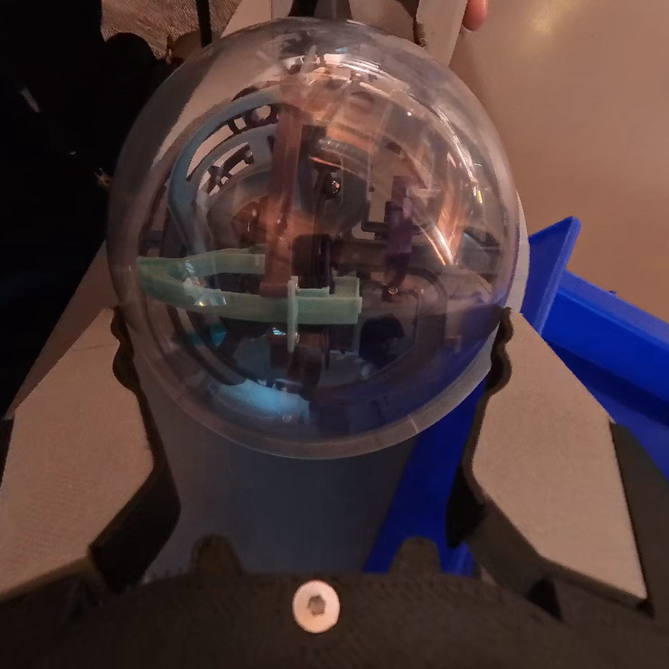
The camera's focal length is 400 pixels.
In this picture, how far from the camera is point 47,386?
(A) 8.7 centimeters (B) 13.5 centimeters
A
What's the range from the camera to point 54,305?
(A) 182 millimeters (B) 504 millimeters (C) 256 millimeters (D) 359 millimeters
D
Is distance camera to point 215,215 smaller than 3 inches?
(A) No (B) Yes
A
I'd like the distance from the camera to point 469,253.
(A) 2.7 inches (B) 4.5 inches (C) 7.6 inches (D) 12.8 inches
B
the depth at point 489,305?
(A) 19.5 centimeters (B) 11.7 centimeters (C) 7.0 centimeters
B
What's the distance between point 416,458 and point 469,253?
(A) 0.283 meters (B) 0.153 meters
B
